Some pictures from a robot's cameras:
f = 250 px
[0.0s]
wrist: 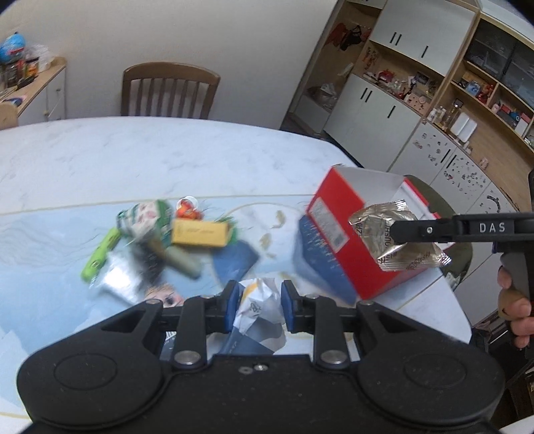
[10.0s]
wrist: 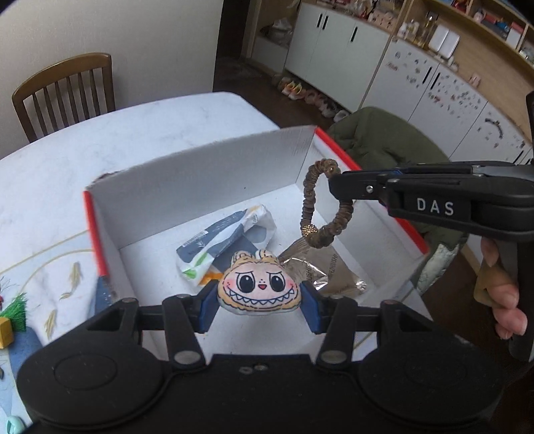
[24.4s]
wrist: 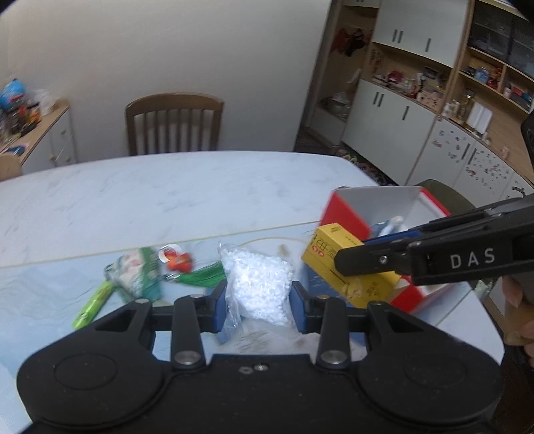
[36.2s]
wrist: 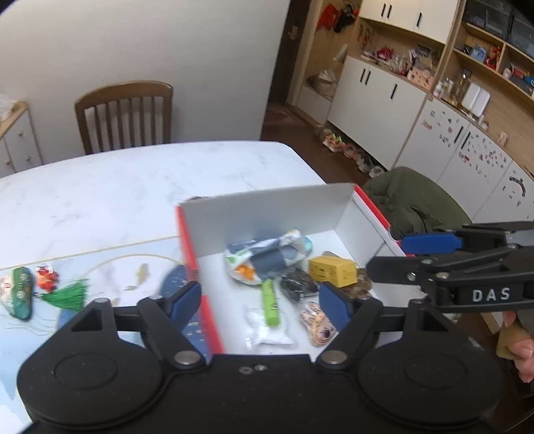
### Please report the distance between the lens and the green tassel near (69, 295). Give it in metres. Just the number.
0.267

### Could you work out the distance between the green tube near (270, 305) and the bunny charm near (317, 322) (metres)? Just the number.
0.066

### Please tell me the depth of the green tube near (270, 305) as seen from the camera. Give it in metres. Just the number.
0.288

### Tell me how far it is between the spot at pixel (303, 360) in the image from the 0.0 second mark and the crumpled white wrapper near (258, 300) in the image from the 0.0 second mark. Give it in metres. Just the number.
0.080

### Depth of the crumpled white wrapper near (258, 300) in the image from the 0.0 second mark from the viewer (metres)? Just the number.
0.140

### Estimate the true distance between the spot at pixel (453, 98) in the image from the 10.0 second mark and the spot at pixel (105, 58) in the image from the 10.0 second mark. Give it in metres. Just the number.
1.902

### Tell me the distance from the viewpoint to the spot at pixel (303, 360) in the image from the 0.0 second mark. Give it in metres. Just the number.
0.060

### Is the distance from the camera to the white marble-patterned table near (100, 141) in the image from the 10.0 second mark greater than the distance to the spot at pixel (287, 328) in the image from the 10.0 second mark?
yes

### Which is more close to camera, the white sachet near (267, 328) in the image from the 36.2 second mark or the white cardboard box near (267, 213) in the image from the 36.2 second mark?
white sachet

